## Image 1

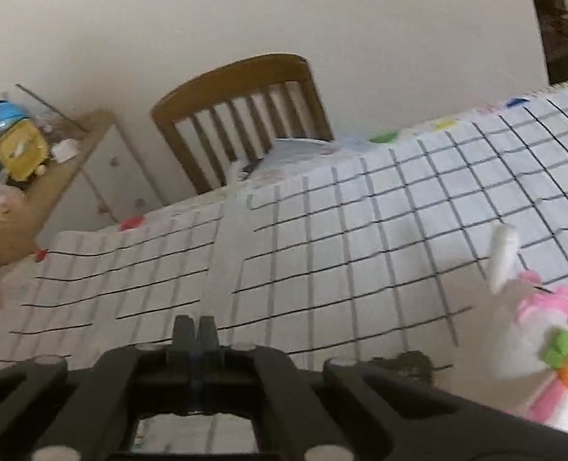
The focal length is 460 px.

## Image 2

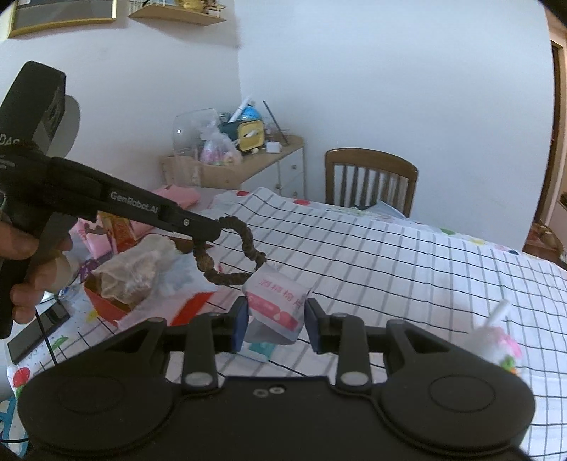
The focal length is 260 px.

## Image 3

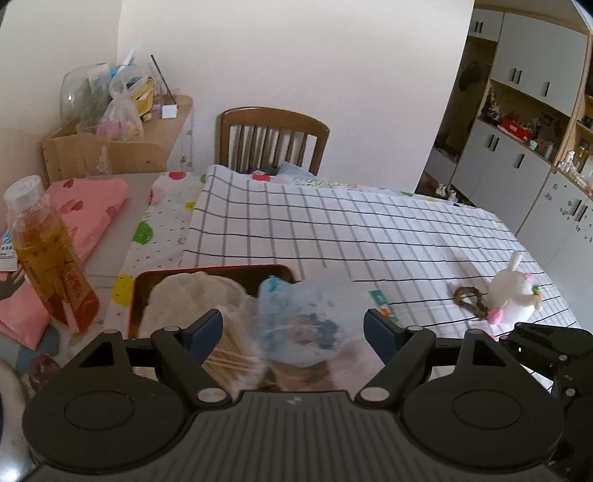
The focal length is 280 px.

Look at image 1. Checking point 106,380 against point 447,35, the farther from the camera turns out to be point 447,35.
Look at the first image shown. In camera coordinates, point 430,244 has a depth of 41.8 cm.
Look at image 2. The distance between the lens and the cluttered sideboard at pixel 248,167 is 93.7 cm.
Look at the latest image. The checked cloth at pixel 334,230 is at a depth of 51.0 cm.
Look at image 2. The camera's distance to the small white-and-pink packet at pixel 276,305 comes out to 14.3 cm.
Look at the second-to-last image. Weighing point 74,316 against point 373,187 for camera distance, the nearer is point 74,316.
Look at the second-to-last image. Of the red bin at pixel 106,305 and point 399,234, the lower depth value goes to the red bin at pixel 106,305.
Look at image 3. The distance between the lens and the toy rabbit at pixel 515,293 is 36.4 cm.
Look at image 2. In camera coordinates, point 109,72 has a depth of 59.9 cm.
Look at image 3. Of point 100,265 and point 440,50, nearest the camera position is point 100,265.
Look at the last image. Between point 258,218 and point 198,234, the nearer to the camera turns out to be point 198,234.
